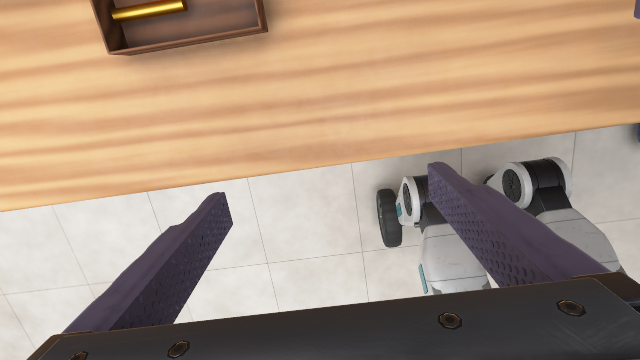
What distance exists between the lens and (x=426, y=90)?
416 mm

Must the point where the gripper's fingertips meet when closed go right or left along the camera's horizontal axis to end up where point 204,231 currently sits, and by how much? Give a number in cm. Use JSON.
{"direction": "left", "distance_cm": 6.5}

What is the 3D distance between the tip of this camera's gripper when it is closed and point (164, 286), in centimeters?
10.8

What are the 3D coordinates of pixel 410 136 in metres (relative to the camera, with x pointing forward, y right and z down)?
(0.436, 0.122, -0.059)

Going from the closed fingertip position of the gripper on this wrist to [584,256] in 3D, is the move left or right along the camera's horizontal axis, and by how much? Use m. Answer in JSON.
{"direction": "right", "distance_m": 0.074}

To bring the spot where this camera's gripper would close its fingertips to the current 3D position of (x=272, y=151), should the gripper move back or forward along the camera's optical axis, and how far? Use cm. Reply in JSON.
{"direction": "forward", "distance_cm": 24.0}

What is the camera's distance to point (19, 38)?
406 mm

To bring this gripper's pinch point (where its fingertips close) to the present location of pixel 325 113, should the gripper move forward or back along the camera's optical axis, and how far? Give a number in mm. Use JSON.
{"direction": "forward", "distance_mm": 221}

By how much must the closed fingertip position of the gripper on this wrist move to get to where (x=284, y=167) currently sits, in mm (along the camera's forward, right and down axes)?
(247, -54, -27)

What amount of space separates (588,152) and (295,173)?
1.067 m

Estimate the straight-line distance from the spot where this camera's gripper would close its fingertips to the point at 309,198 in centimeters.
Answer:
104.5

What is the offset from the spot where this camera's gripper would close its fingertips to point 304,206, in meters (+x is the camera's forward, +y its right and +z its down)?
(1.054, -0.065, 0.094)

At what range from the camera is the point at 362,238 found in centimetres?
130.4

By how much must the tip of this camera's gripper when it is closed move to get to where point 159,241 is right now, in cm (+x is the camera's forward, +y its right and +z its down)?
(-5.8, -7.9, 1.9)

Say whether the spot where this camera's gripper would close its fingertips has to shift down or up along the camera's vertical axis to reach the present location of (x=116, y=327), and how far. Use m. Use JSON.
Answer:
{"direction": "down", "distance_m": 0.036}

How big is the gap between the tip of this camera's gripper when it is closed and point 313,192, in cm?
103.5

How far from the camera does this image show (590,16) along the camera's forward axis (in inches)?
15.11

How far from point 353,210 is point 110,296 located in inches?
46.09

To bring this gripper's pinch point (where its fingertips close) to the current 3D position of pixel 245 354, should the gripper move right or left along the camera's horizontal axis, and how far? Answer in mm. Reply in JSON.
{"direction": "left", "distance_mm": 20}

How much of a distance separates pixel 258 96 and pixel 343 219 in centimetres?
91.1
